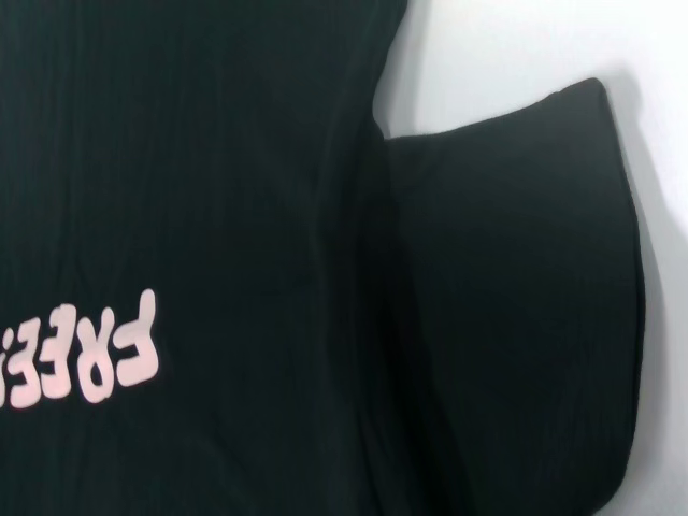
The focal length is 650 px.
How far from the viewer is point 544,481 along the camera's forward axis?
0.639 ft

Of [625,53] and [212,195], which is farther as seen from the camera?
[212,195]

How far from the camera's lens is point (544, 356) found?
0.200 metres

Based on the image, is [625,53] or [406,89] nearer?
[625,53]

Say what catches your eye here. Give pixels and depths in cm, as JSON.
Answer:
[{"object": "sleeve", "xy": [516, 302], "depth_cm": 20.8}]

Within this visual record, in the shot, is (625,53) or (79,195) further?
(79,195)

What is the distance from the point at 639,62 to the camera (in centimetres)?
19.7

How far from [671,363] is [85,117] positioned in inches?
14.18

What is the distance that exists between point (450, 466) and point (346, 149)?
0.407 ft

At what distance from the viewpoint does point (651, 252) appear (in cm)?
18.6

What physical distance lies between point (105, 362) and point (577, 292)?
253 millimetres

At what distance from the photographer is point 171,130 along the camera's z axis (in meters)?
0.347

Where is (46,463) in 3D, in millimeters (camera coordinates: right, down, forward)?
(-170, 114, 368)

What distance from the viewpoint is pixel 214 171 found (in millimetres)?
318

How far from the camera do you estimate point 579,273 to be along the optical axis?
19.7 cm

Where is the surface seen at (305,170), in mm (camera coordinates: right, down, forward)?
(-19, -38, 277)

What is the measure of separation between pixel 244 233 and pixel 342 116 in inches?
2.82

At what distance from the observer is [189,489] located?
0.951ft
